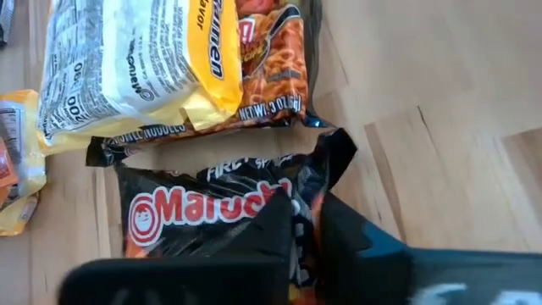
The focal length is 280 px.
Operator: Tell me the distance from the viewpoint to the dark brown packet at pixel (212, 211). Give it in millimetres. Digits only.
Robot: 113
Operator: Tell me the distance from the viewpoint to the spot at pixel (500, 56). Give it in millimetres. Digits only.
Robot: 108
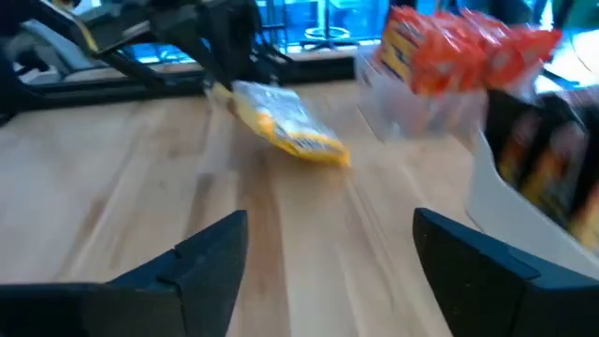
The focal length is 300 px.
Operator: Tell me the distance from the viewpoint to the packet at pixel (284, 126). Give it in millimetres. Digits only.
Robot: 268
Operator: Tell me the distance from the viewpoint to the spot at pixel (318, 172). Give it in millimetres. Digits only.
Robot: 334
